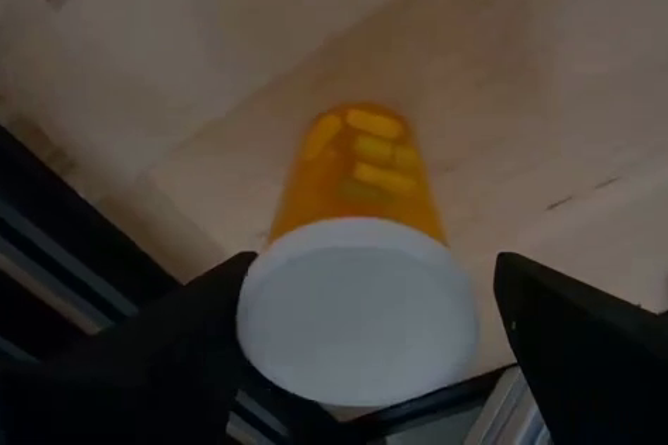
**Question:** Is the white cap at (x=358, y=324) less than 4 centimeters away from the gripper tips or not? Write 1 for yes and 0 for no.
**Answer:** 1

